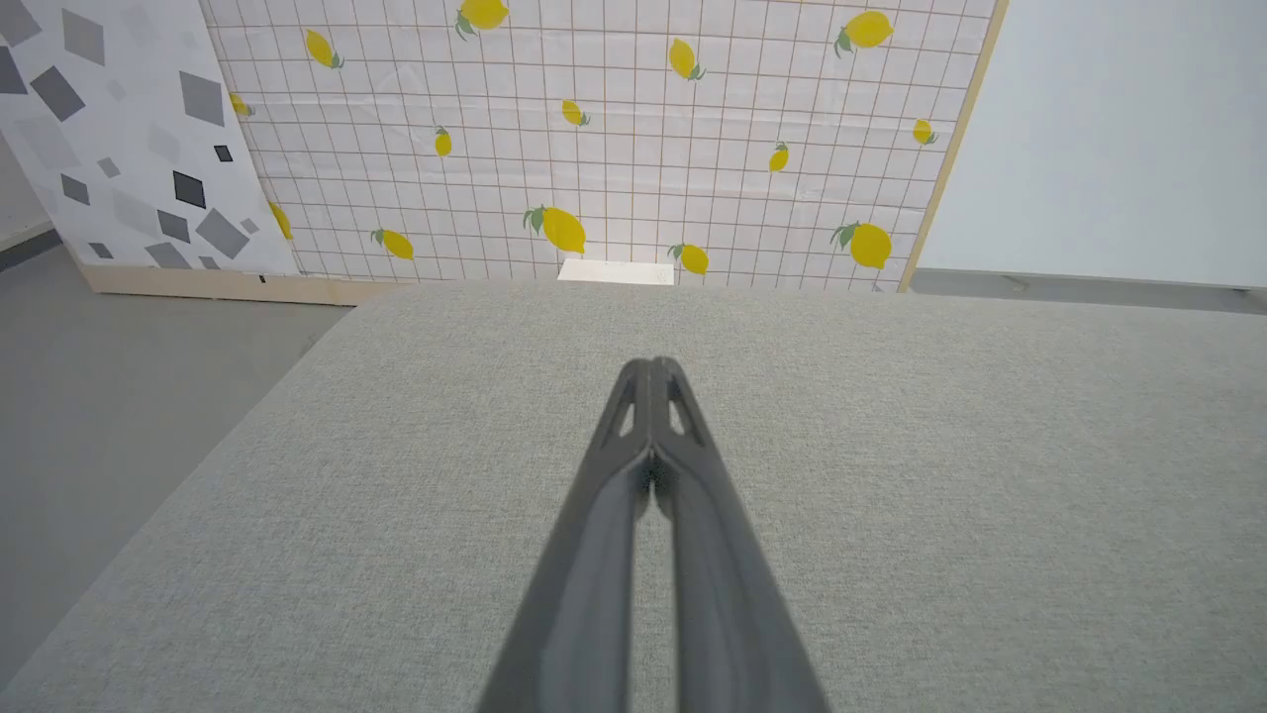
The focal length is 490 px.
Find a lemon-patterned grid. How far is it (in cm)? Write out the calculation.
Position in the image: (701, 135)
Opposite edges: (249, 145), (946, 145)
Apparent span = 946 - 249 = 697 px
Physical span ≈ 126.7 cm
Distance from the camera = focal length · physical span / apparent span = 490 · 126.7 / 697 = 89.1 cm
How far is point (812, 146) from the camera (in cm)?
84.7
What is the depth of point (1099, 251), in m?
1.092
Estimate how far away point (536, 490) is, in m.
0.262
